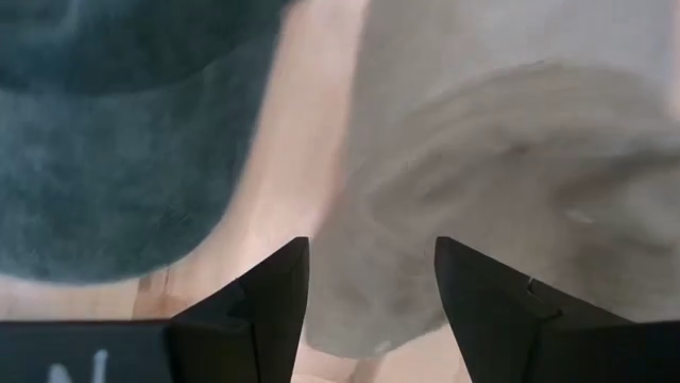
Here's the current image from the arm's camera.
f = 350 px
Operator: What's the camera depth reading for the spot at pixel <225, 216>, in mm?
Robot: Roughly 173mm
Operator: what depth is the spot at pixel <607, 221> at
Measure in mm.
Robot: Roughly 179mm
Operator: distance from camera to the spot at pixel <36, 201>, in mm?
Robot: Roughly 164mm
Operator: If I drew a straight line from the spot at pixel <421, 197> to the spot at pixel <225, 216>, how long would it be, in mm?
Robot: Roughly 100mm
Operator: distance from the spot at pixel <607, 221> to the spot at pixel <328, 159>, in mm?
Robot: Roughly 150mm
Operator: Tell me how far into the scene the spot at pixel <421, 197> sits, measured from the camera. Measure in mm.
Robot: Roughly 176mm
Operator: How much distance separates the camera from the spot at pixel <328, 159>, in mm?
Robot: Roughly 170mm
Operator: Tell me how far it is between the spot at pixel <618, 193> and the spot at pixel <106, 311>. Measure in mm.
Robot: Roughly 274mm
